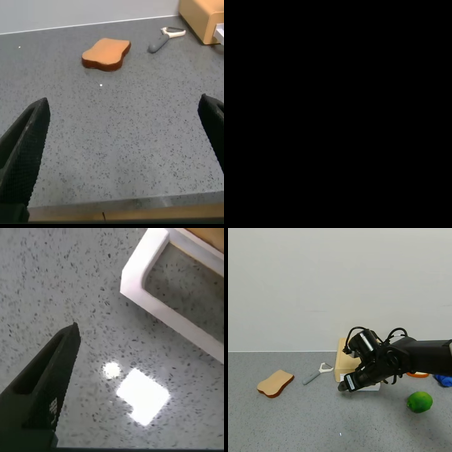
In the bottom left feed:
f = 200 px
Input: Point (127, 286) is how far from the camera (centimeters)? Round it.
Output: 15 centimeters, roughly.
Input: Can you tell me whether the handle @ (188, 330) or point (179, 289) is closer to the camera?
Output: The handle @ (188, 330), by the look of it.
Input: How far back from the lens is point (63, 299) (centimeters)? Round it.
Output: Looks like 21 centimeters.
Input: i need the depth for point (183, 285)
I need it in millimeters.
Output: Maybe 173 millimeters.
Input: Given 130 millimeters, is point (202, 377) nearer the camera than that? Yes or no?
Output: No
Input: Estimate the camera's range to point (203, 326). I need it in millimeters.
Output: It's roughly 172 millimeters from the lens.
